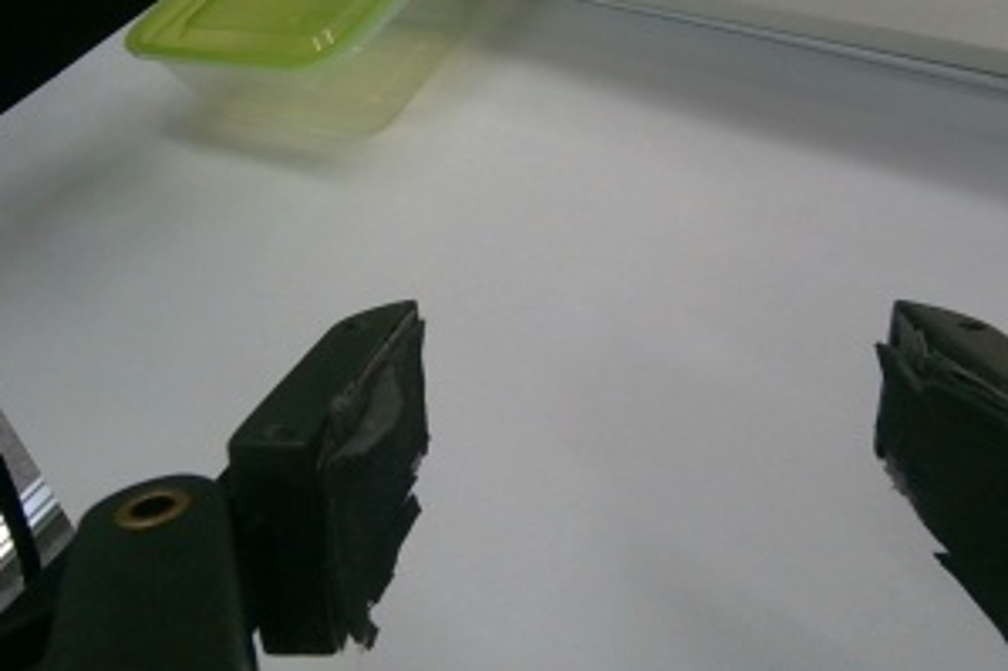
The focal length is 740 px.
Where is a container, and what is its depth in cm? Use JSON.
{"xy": [301, 32], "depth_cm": 30.4}
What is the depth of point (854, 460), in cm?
18.7
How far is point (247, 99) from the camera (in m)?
0.38
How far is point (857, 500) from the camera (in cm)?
18.2
